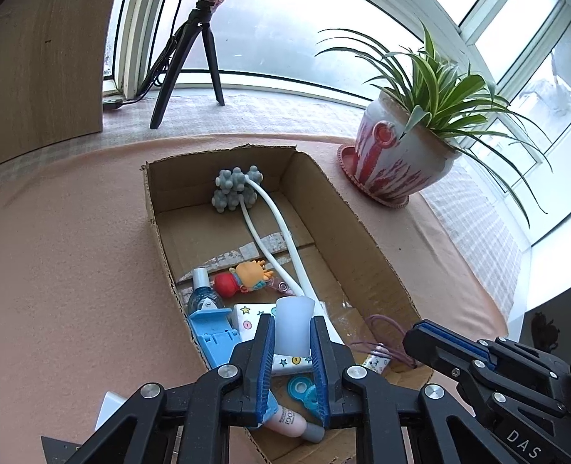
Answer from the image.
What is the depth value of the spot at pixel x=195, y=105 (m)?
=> Measured from the camera, the spot at pixel x=195, y=105 is 0.366 metres away.
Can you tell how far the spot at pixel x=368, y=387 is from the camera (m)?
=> The spot at pixel x=368, y=387 lies at roughly 0.062 metres from the camera.
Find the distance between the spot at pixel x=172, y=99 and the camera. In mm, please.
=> The spot at pixel x=172, y=99 sits 355 millimetres from the camera.
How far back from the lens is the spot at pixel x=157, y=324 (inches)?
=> The depth of the spot at pixel x=157, y=324 is 6.6 inches.
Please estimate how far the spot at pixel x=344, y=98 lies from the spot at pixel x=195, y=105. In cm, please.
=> The segment joining the spot at pixel x=344, y=98 and the spot at pixel x=195, y=105 has a length of 44.9 centimetres.
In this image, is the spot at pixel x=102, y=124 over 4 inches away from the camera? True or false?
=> True.
